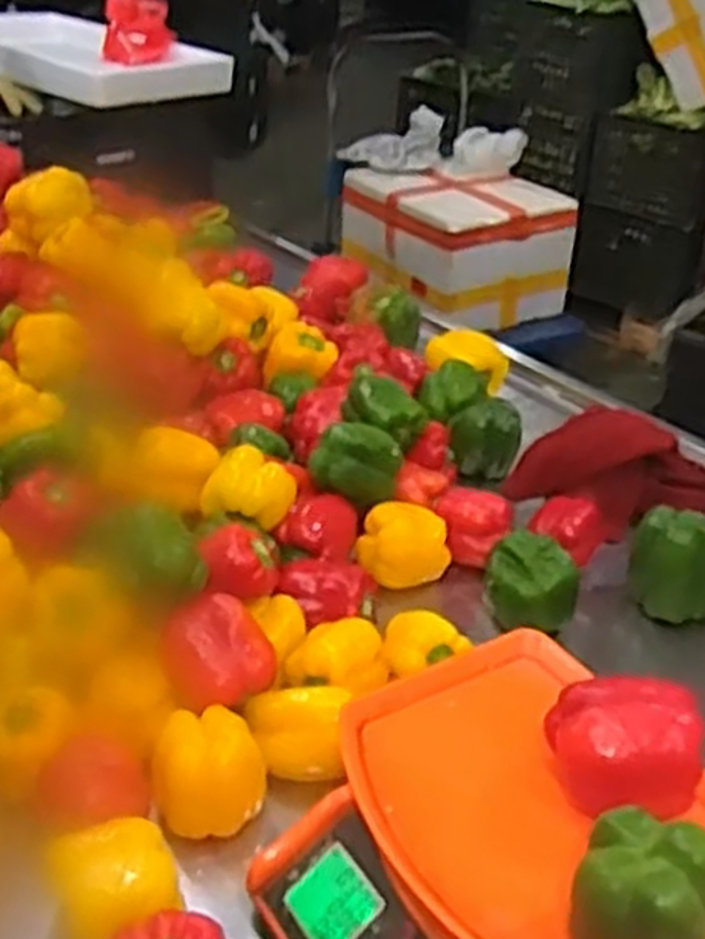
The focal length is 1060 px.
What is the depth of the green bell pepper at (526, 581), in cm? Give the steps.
Endpoints: (532, 531), (532, 629)
Actual size ≈ 9.5 cm
Size in the image = 629 − 531 = 98 px
Depth = focal length × actual size / size in the image = 1060 × 9.5 / 98 = 102.8 cm
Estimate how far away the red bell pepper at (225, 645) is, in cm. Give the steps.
Endpoints: (188, 602), (244, 701)
Actual size ≈ 9.4 cm
Size in the image = √((244 − 188)² + (701 − 602)²) = 114 px
Depth = focal length × actual size / size in the image = 1060 × 9.4 / 114 = 87.4 cm
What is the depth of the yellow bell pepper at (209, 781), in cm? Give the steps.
Endpoints: (211, 706), (211, 838)
Actual size ≈ 10.4 cm
Size in the image = 838 − 706 = 132 px
Depth = focal length × actual size / size in the image = 1060 × 10.4 / 132 = 83.5 cm
